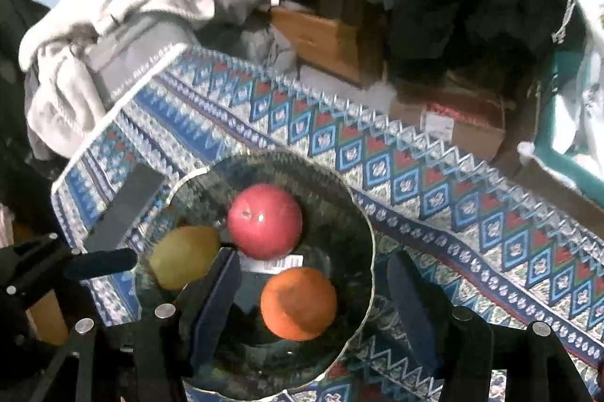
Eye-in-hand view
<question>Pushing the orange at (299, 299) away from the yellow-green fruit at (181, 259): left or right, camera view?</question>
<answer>right</answer>
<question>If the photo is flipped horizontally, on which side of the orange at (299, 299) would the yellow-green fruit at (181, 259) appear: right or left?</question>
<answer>right</answer>
